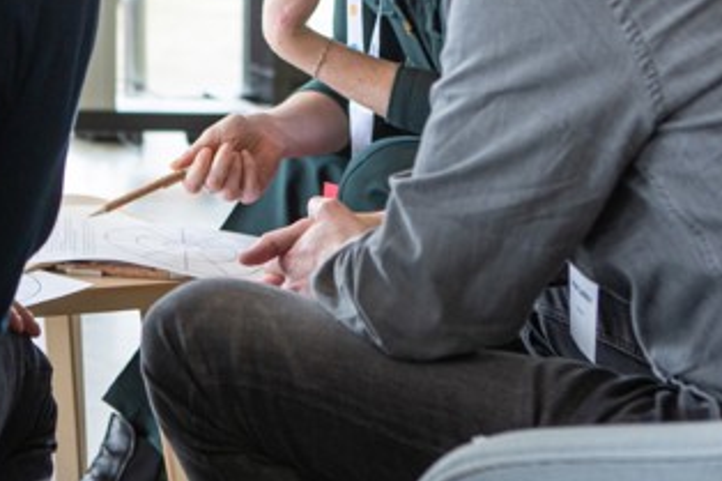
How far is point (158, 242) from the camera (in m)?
3.632
